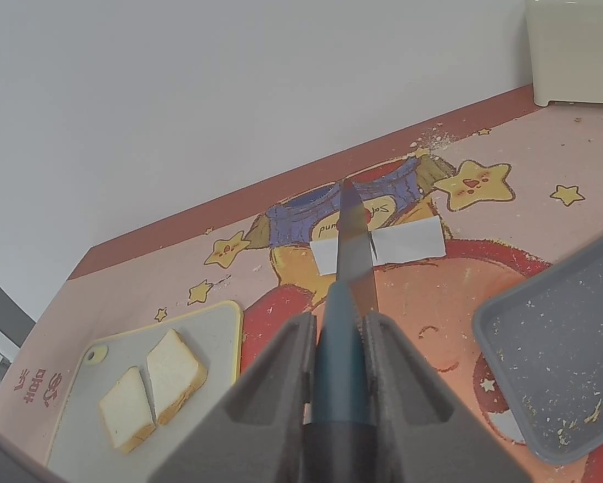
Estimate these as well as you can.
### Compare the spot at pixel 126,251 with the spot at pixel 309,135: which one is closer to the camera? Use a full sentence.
Between the spot at pixel 126,251 and the spot at pixel 309,135, the lens is nearest to the spot at pixel 309,135.

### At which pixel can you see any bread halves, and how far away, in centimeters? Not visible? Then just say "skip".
174,375, 24.1 cm

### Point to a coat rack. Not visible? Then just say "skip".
skip

